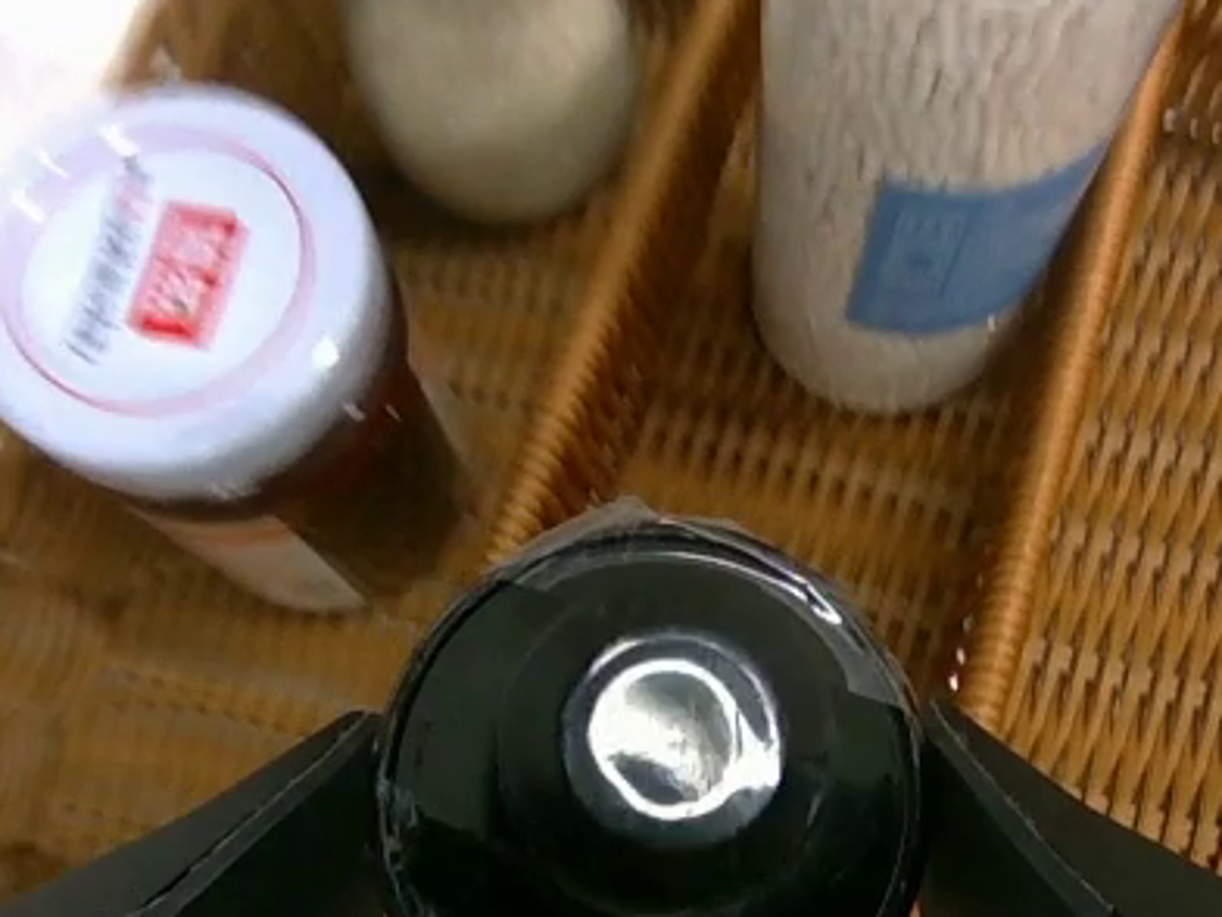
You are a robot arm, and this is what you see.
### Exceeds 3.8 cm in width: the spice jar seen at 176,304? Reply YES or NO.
YES.

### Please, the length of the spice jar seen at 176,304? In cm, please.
About 9.9 cm.

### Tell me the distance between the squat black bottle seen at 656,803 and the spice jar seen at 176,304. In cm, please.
About 10.8 cm.

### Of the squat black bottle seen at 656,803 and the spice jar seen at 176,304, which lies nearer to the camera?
The squat black bottle.

